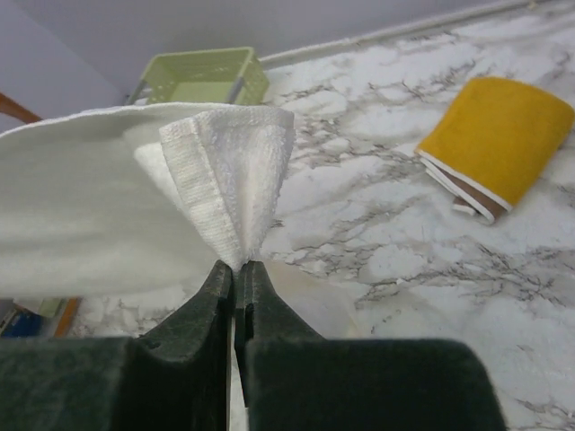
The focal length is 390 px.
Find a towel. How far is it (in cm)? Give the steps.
Position in the image: (495, 139)
Edge pixels: (454, 193), (535, 87)
Size in pixels = √((535 - 454)² + (193 - 87)²) = 133 px
True size ≈ 13.9 cm
Distance from the camera = focal length × true size / size in pixels = 390 × 13.9 / 133 = 40.8 cm
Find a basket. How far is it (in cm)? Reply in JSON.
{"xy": [215, 75], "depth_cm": 79.9}
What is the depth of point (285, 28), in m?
0.707
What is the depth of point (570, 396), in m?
0.343
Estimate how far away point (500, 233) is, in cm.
42.7
